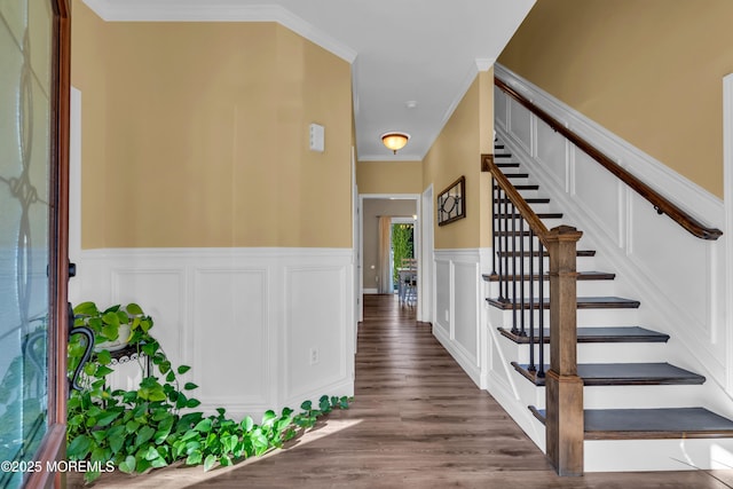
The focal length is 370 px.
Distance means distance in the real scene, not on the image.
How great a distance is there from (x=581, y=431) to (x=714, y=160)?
1.58 meters

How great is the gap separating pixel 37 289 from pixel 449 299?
3672mm

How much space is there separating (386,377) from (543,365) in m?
1.43

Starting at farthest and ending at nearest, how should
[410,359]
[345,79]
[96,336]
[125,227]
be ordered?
[410,359]
[345,79]
[125,227]
[96,336]

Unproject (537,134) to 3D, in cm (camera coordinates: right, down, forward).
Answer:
(168, -108, 363)

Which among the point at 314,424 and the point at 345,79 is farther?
the point at 345,79

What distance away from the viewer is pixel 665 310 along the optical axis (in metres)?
2.28

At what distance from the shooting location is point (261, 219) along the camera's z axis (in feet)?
7.75

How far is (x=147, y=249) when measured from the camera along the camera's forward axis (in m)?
2.33

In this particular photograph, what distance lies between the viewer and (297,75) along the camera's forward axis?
2.46 metres

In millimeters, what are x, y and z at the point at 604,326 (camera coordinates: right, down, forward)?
(1596, 554, 2494)

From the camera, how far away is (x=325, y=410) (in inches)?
97.3

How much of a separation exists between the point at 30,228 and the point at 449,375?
10.3ft

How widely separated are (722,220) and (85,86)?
3.64 meters

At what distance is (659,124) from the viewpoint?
232 centimetres

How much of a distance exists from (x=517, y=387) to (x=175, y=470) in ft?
6.54

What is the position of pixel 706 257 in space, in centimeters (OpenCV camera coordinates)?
(184, 7, 202)

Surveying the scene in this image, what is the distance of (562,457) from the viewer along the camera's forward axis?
1.81 meters

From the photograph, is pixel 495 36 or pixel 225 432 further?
pixel 495 36

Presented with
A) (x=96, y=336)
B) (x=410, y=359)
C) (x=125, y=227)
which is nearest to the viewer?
(x=96, y=336)

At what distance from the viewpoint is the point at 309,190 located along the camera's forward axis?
100 inches

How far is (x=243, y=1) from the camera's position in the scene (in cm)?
229
